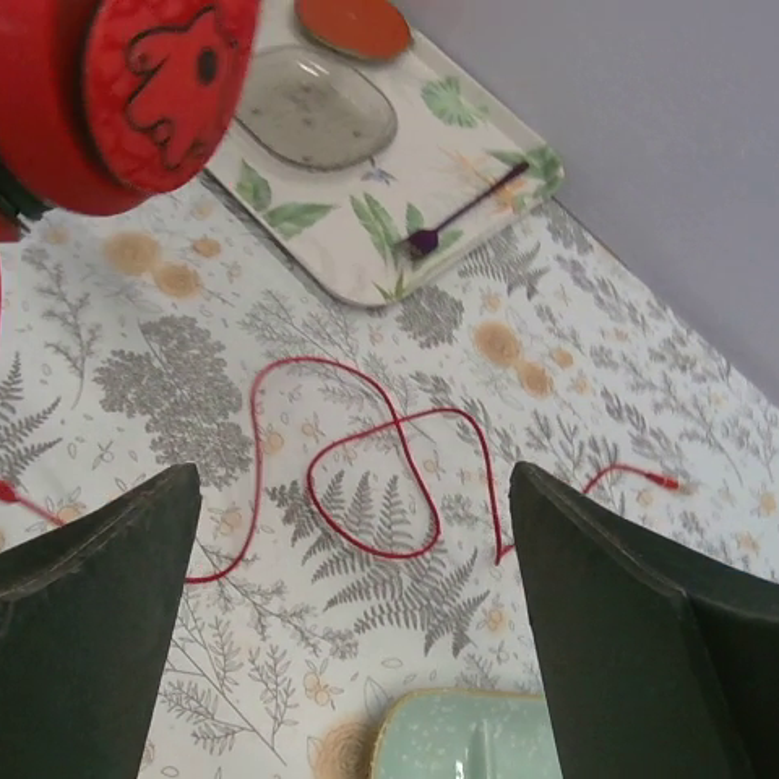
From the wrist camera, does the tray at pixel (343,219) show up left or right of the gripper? Left
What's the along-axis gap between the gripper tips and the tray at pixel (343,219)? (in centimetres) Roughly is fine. About 37 cm
